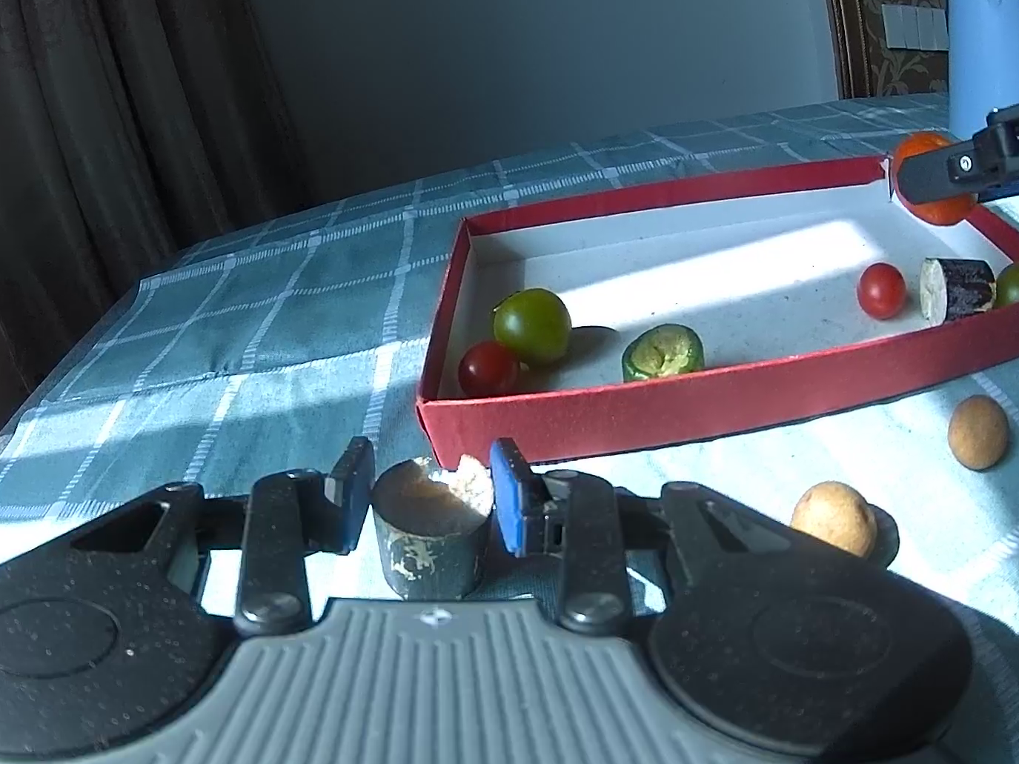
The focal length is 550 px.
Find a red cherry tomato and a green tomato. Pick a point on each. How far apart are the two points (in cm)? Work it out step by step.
Red cherry tomato: at (880, 288), depth ≈ 19.4 cm
Green tomato: at (533, 324), depth ≈ 23.4 cm
Offset across the image ≈ 16.5 cm
Depth offset = 23.4 - 19.4 = 4.0 cm
Straight-line distance = √(offset across the image² + depth offset²) = √(16.5² + 4.0²) = 17.0 cm
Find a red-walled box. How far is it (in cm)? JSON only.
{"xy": [752, 258], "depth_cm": 27.7}
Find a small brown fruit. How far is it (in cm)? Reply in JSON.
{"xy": [830, 512], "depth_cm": 11.4}
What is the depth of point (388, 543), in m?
0.14
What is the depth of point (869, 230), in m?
0.27
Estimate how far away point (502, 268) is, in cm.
34.4
